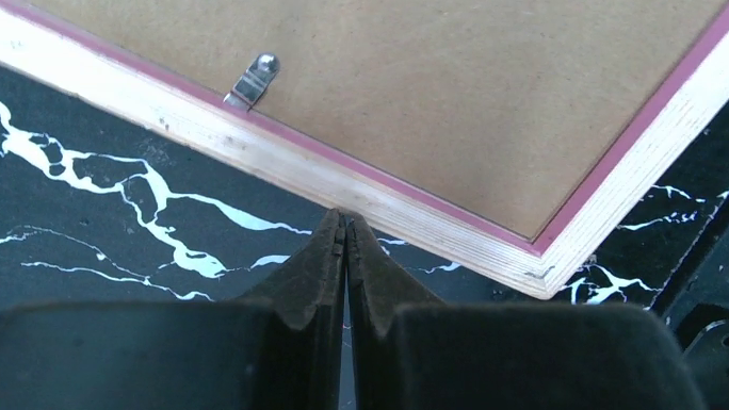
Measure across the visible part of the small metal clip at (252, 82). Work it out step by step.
Physical size ≈ 2.1 cm
Edge pixels: (235, 106), (274, 55)
Size in pixels = √((274 − 235)² + (106 − 55)²) = 64 px
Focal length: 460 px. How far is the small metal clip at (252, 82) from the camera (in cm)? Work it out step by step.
Distance = focal length × physical size / size in pixels = 460 × 2.1 / 64 = 15.1 cm
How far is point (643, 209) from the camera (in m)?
0.170
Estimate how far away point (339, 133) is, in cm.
15.2
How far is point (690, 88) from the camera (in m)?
0.141
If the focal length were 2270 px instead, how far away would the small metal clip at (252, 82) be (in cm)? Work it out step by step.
Distance = focal length × physical size / size in pixels = 2270 × 2.1 / 64 = 74.5 cm
